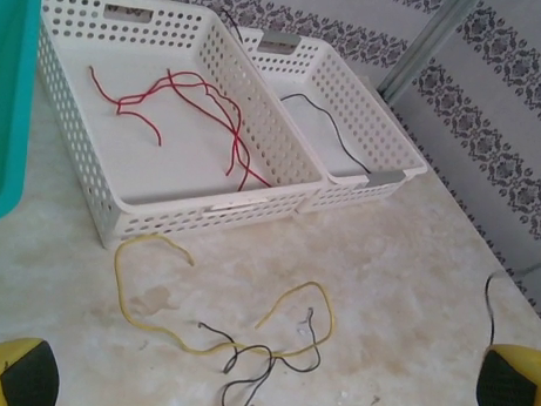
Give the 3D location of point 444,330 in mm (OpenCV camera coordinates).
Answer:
(221, 162, 592)

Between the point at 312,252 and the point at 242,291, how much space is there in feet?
0.400

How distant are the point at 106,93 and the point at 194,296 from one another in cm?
28.7

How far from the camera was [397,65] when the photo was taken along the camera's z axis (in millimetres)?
971

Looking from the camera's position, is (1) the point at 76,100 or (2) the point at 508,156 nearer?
(1) the point at 76,100

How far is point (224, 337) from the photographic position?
442mm

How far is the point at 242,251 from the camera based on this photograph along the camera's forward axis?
51.8 cm

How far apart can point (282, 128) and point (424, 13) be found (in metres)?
0.494

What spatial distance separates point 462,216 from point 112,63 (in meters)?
0.611

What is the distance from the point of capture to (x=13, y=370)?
0.080m

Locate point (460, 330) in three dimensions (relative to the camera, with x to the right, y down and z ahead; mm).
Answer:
(249, 167, 607)

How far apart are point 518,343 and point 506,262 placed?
0.698 feet

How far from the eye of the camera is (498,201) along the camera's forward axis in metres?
0.837

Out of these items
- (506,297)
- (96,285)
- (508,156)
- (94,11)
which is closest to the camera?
(96,285)

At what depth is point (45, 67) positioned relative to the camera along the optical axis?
503 mm

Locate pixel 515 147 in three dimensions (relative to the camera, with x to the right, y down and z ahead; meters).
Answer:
(0.430, -0.098, 0.811)

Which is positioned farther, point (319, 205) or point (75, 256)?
point (319, 205)

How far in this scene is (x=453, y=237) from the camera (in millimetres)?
743

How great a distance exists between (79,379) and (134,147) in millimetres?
269

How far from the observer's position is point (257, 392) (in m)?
0.421

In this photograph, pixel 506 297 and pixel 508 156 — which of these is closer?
pixel 506 297

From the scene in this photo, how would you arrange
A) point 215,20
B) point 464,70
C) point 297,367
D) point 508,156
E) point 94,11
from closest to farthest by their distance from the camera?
1. point 297,367
2. point 94,11
3. point 215,20
4. point 508,156
5. point 464,70

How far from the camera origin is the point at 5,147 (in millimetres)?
344
